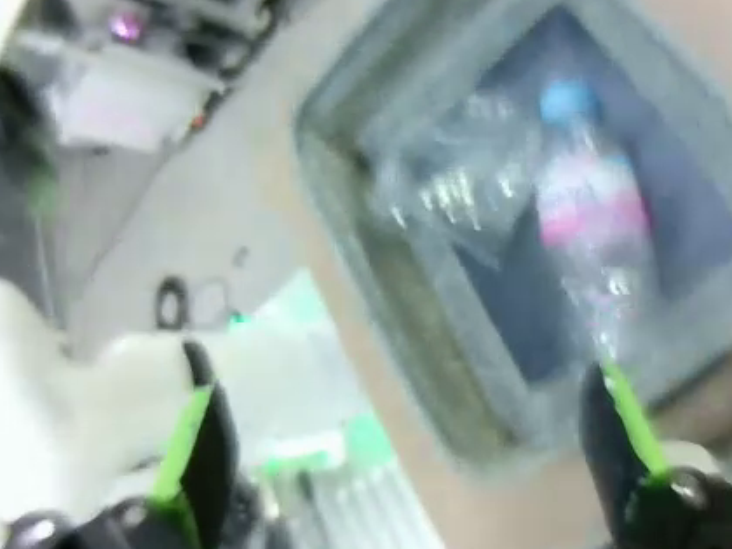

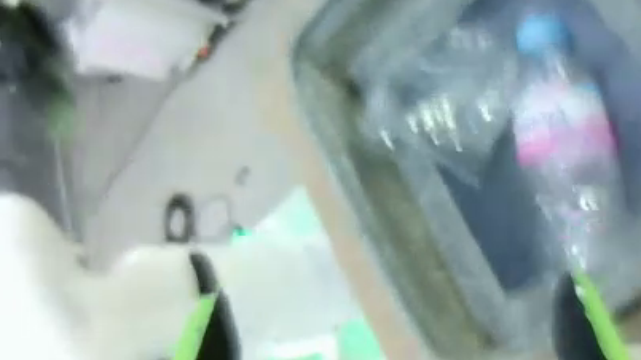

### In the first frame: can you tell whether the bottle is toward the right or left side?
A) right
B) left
A

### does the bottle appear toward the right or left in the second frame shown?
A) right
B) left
A

